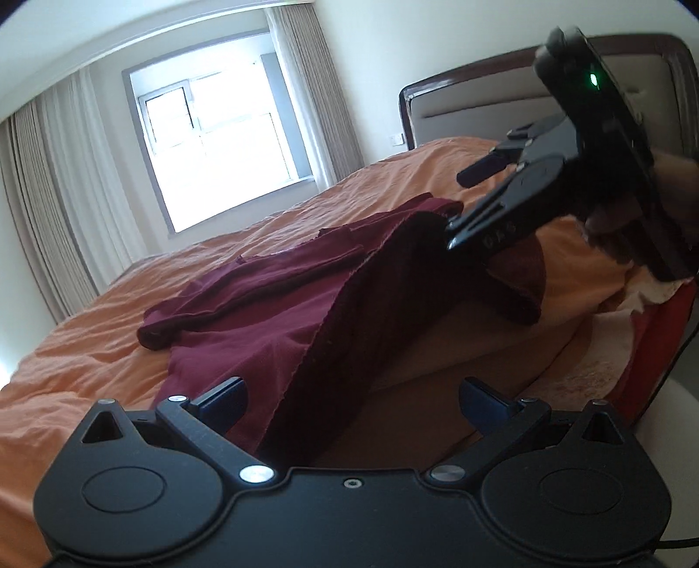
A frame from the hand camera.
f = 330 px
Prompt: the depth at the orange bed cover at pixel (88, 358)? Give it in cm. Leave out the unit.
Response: 40.0

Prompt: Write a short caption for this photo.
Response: Handheld gripper lifting clothing off a bed

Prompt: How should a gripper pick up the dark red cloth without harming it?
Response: Pinch a fold gently and lift slowly so the fabric doesn't snag or tear.

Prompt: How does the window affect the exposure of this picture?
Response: The bright daylight washes out the view outside and leaves the nearer objects rather dark.

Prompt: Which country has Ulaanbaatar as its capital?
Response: Mongolia

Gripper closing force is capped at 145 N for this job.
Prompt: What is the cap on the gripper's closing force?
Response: 145 N

